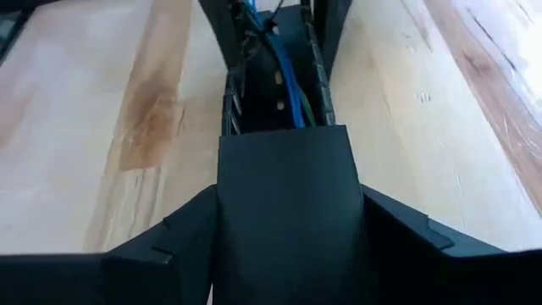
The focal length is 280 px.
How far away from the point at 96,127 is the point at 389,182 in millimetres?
194

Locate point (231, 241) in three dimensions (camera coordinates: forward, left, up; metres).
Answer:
(0.081, 0.012, -0.026)

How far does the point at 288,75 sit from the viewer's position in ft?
0.395

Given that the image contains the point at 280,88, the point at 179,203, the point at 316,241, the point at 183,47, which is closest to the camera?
the point at 316,241

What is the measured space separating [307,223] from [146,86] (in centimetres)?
17.6

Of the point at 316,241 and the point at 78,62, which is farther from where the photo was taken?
the point at 78,62

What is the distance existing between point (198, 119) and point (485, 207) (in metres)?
0.158

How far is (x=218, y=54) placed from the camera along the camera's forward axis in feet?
0.675

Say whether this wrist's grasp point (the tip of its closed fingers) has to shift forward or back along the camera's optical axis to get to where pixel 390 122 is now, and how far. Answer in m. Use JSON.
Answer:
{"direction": "forward", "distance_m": 0.038}

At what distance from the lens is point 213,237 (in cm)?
8.4

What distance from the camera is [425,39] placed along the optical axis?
17.0cm

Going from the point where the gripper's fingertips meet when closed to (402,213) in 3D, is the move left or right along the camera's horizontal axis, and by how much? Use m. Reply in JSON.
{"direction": "right", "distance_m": 0.026}

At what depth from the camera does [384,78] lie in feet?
0.533

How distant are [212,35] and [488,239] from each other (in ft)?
0.706

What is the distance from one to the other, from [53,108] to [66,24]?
121 mm

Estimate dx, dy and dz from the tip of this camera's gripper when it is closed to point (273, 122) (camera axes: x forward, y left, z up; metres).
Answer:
(0.007, 0.010, 0.030)

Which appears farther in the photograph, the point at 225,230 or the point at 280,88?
the point at 280,88

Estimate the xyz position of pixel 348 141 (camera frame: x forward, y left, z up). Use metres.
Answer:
(0.094, -0.026, 0.003)

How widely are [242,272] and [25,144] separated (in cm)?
21.8

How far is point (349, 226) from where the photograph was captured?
3.17 inches

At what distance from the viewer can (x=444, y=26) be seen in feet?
0.564

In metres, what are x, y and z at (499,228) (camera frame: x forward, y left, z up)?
(0.113, -0.095, -0.032)

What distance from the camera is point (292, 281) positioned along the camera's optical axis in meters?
0.075

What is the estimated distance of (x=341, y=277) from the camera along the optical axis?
75 millimetres

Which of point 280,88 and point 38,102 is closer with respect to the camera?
point 280,88

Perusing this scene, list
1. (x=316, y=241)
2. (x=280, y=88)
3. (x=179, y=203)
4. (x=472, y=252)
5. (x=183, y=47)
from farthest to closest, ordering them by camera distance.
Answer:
(x=183, y=47) → (x=179, y=203) → (x=280, y=88) → (x=316, y=241) → (x=472, y=252)

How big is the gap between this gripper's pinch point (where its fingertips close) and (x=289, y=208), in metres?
0.026
